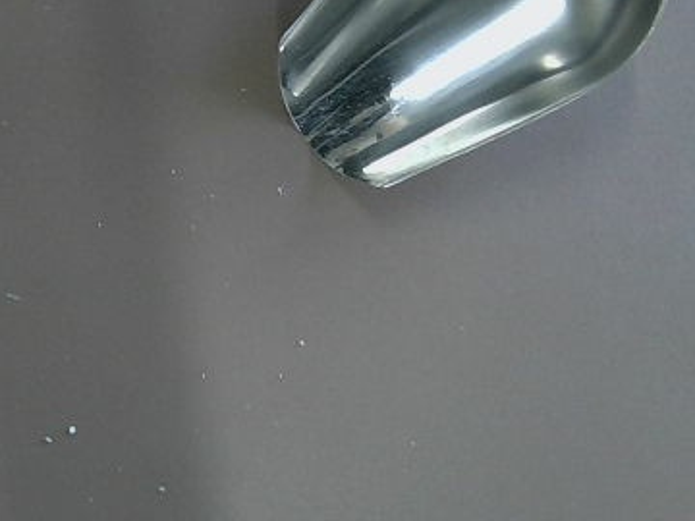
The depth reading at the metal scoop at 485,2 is 13 inches.
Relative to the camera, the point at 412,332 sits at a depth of 15 inches.
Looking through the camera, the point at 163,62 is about 14 inches away.
